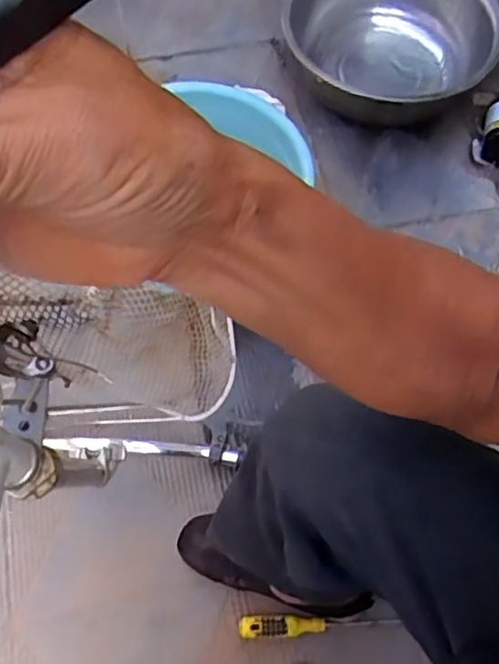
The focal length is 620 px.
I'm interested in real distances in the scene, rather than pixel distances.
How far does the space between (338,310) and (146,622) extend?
689 millimetres

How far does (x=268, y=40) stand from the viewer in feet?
3.987

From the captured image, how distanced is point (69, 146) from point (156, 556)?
2.499 ft

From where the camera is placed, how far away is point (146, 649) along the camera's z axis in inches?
31.19

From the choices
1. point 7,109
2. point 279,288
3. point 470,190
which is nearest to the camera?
point 7,109

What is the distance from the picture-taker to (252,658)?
30.61 inches

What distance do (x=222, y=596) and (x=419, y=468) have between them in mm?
520

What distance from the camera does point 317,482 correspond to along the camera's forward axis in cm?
40.1

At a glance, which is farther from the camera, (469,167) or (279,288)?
(469,167)

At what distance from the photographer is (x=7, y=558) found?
2.681 ft

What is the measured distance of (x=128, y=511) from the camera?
83.5 centimetres

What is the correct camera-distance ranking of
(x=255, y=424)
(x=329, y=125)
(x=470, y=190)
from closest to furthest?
1. (x=255, y=424)
2. (x=470, y=190)
3. (x=329, y=125)

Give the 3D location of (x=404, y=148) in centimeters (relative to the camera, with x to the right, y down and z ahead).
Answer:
(27.9, -33.0, 113.8)

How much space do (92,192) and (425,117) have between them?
1.037 m

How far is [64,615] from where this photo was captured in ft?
2.626

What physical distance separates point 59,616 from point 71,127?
0.800 metres

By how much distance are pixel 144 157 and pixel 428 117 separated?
3.401 ft

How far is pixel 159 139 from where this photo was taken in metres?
0.168

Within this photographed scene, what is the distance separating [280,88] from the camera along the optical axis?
1.149 meters

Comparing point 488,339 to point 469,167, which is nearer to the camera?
point 488,339

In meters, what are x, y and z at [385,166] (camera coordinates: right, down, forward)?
(0.245, -0.299, 1.140)

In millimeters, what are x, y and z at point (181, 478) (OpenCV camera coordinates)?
(-94, 204, 856)
